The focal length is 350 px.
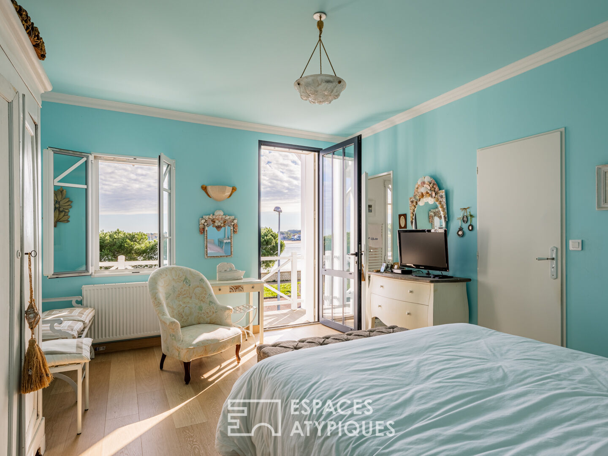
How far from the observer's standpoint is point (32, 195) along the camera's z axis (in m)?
1.85

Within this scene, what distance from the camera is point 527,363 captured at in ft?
4.88

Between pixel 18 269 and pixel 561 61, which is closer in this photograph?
pixel 18 269

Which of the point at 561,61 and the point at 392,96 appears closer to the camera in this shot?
the point at 561,61

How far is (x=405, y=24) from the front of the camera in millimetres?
2356

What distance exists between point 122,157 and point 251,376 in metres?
3.31

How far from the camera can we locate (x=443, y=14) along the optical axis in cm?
224

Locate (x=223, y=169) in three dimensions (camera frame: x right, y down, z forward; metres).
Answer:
(-1.01, -0.74, 4.47)

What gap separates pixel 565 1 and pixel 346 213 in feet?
9.31

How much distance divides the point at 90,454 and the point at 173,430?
45 centimetres

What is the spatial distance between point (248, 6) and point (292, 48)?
0.56 metres

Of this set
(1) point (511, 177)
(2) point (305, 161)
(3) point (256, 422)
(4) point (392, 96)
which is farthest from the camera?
(2) point (305, 161)

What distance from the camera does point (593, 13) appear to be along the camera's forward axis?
7.19 ft

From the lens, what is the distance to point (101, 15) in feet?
7.58

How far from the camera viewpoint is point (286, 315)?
558cm

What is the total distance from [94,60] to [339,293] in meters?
3.56

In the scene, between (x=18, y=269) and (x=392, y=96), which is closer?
(x=18, y=269)

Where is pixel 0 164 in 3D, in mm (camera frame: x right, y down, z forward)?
(-1127, -235, 1327)

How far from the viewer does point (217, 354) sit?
11.5 feet

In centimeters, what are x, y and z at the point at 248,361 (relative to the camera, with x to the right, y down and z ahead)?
(-55, 134, 353)

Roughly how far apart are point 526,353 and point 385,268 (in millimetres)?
2392

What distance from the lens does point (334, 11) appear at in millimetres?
2230

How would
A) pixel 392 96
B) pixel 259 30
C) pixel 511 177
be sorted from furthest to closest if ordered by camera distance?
1. pixel 392 96
2. pixel 511 177
3. pixel 259 30
